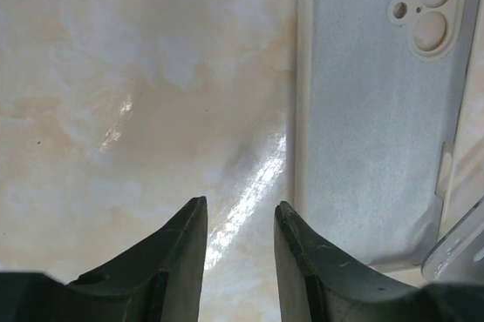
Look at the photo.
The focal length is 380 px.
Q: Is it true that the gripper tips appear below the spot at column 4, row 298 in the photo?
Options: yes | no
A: no
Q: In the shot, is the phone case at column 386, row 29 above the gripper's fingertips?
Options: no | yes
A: yes
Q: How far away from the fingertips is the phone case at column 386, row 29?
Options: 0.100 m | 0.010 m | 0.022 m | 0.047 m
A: 0.100 m
